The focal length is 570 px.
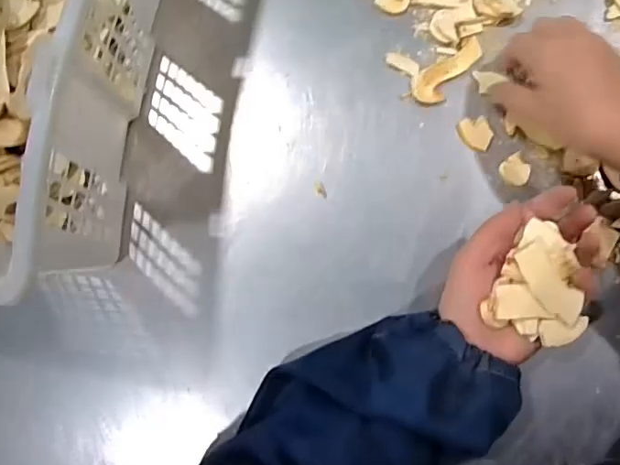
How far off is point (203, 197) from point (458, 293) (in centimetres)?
20.8

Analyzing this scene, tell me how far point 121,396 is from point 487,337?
301 mm

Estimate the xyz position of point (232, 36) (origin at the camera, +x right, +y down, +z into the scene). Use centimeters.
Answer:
(-7.3, -15.7, 45.1)

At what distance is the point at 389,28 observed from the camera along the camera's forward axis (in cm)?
42.9

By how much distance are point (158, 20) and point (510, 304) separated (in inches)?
14.61

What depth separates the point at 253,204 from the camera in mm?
431

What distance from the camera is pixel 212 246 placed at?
43.2cm

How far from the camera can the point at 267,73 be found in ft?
1.45

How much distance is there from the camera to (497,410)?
331mm

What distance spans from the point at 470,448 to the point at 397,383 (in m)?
0.06

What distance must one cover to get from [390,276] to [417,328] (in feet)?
0.23

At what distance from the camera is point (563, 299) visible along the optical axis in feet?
1.11

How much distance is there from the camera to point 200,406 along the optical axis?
1.393ft

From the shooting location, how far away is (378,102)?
1.390ft

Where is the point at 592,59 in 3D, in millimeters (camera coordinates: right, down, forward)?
(177, -114, 318)

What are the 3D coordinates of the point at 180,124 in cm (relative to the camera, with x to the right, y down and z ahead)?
(-10.9, -8.3, 44.6)

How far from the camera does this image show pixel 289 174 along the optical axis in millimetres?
429
